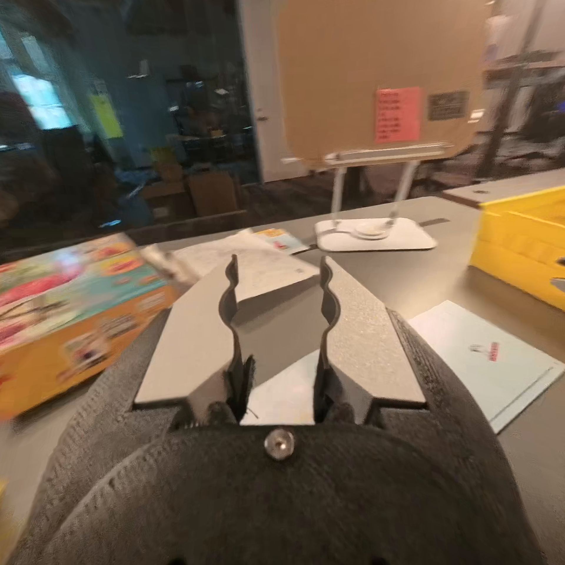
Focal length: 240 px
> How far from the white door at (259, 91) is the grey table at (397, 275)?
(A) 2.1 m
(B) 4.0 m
B
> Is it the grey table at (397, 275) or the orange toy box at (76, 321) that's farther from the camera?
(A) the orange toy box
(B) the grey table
B
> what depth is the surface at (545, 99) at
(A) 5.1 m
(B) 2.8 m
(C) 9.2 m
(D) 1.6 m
B
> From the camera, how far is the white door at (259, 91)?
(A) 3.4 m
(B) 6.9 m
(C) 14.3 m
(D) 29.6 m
A
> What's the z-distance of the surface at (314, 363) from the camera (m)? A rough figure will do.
0.3 m
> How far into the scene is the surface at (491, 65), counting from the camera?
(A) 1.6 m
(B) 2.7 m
A
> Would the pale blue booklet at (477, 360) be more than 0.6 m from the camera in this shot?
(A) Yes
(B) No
B
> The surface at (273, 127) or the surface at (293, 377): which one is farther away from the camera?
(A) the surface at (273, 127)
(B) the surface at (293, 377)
A
